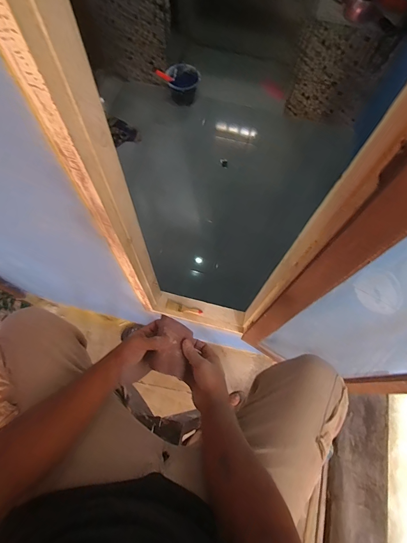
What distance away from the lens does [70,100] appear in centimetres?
46.1

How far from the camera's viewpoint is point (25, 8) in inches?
13.59

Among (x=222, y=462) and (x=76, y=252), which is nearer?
(x=222, y=462)

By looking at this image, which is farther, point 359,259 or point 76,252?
point 76,252

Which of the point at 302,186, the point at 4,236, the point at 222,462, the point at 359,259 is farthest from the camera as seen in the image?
the point at 302,186

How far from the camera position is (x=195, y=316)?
1.518m

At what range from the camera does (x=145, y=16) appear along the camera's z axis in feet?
7.356

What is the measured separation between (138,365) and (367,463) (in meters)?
1.467

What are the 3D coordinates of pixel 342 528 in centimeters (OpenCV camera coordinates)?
(68.3, 126.2, 153.3)

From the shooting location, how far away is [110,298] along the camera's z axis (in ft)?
5.556

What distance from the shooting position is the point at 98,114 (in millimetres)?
544

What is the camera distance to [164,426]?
1.983 ft

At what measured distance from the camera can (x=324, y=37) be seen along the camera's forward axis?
207.5cm

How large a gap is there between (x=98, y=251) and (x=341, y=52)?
2.086 meters

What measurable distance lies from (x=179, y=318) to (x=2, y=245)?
897 mm

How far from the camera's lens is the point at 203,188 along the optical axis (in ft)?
8.365

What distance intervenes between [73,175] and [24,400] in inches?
15.89

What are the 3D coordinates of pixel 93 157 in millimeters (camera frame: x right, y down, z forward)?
(-201, -209, 572)

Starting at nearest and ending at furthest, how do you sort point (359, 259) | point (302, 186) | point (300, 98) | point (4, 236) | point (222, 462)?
point (222, 462) < point (359, 259) < point (4, 236) < point (302, 186) < point (300, 98)

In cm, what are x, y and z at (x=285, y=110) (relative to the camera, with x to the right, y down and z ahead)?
(66.4, -129.7, 250.9)

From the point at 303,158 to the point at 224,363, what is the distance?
4.709ft

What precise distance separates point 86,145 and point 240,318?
1.150 metres

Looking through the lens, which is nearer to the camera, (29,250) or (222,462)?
(222,462)
